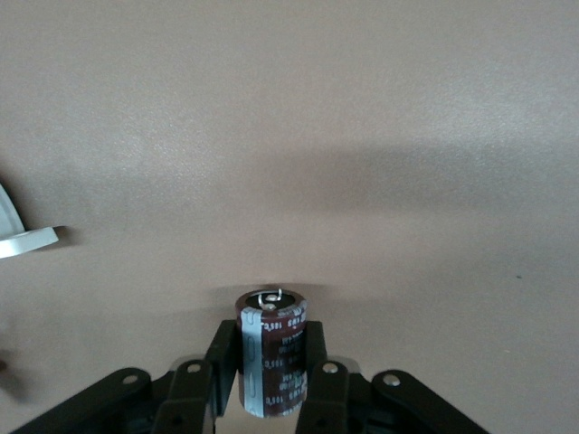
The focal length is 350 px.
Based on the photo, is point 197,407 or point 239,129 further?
point 239,129

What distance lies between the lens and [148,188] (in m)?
0.168

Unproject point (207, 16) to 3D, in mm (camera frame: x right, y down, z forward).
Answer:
(-38, -91, 155)

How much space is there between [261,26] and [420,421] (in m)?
0.161

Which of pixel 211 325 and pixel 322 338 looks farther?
pixel 211 325

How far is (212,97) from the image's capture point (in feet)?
0.527

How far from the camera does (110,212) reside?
170 millimetres

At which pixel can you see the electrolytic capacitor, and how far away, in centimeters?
[270,348], 14.4 centimeters

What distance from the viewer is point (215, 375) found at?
4.87 inches

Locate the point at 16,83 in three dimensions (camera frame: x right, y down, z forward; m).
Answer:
(-0.127, -0.063, 0.160)

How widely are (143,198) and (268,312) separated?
82 mm

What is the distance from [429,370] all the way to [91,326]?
17.6cm

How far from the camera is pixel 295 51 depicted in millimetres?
157

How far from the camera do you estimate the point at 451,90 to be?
0.159 meters

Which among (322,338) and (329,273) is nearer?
(322,338)

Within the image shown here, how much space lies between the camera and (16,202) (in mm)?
169

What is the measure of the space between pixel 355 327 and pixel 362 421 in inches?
2.84

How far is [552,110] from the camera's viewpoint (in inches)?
6.31
